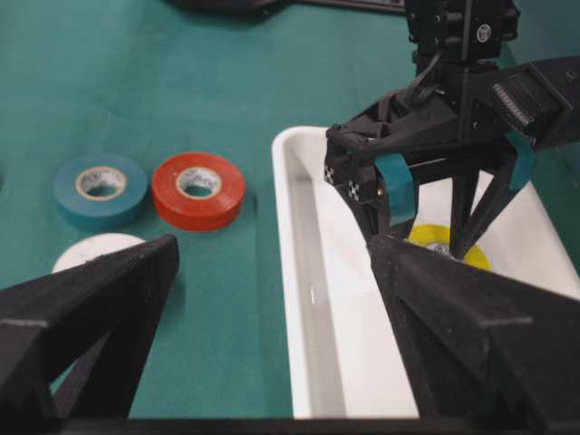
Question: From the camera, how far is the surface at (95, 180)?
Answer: 0.461 m

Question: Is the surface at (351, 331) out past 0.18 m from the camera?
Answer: yes

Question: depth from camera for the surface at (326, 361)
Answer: 0.397 m

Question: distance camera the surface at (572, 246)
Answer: 0.512 m

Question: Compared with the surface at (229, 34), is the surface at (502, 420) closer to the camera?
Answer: yes

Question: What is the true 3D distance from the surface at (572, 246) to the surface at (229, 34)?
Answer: 0.408 m

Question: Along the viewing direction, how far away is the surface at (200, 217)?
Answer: 0.442 m

